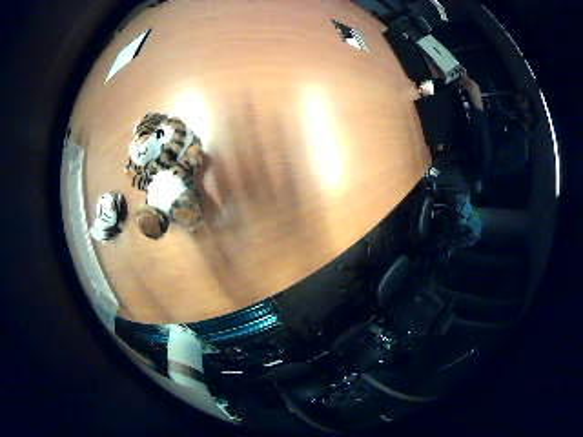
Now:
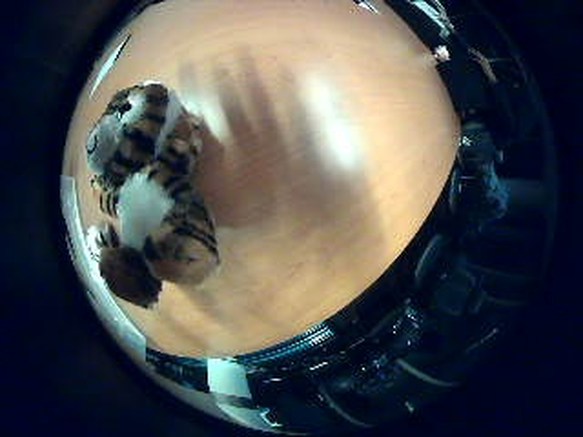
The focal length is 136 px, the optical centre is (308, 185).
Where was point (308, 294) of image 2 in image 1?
[253, 268]
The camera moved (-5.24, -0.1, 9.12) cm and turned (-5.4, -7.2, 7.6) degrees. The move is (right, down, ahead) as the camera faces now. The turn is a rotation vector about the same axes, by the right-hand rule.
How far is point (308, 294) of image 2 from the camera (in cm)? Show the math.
Same point in image 1: (253, 268)
Lens distortion: too large to triangulate
Depth by eye ≈ 14.7 cm
